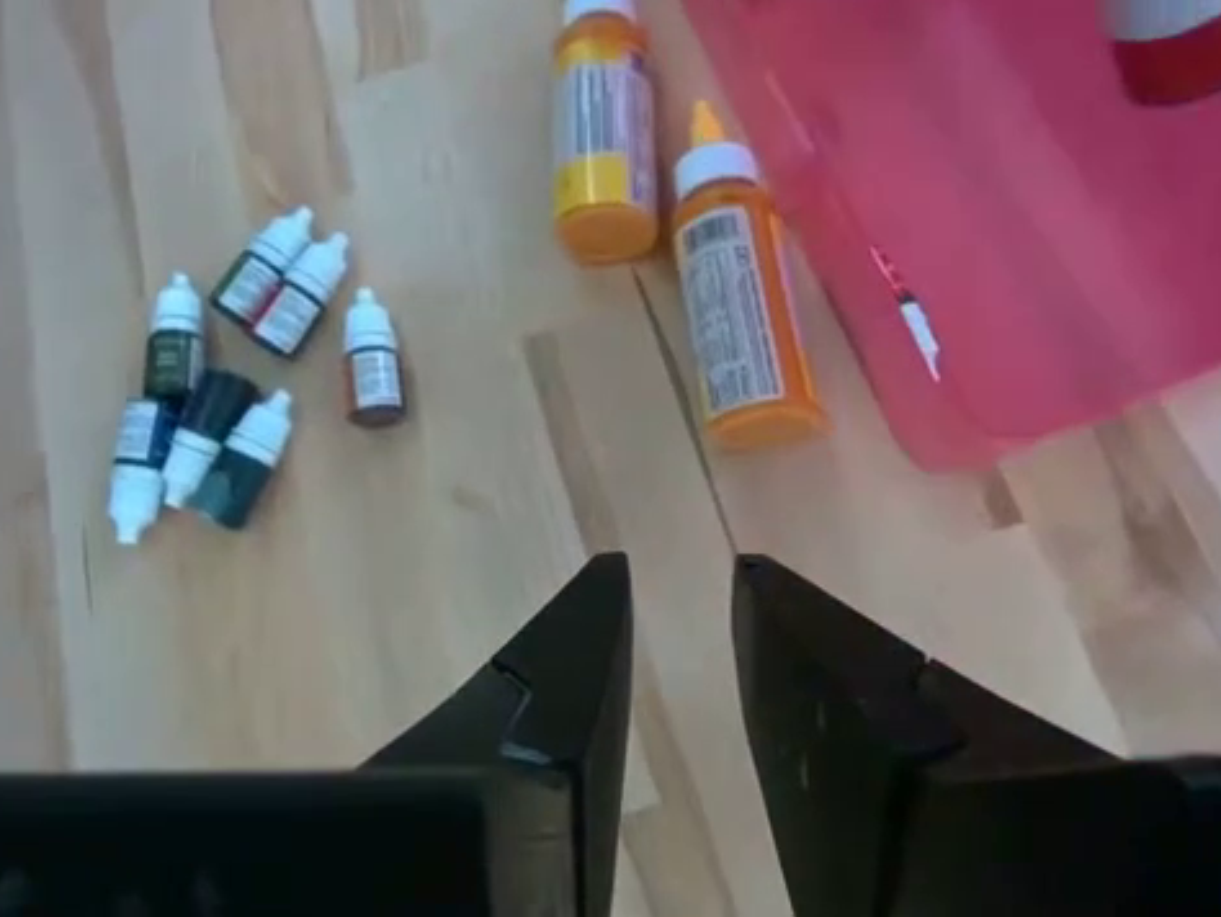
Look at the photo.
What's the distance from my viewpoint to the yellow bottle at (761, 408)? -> 9.4 inches
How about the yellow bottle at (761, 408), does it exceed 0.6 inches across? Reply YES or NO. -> YES
